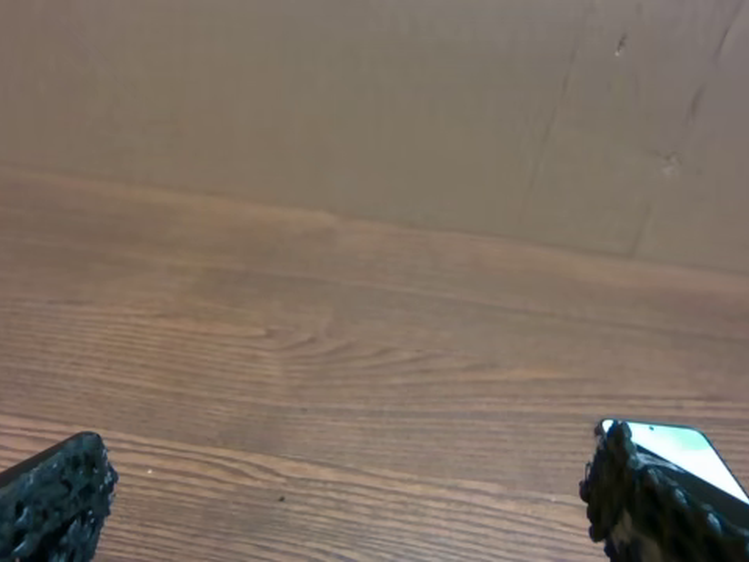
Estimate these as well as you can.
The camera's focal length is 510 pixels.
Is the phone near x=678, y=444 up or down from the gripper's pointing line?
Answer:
Down
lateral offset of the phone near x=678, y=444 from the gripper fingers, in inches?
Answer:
Right 8.5 inches
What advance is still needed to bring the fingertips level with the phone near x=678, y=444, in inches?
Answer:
7.3 inches
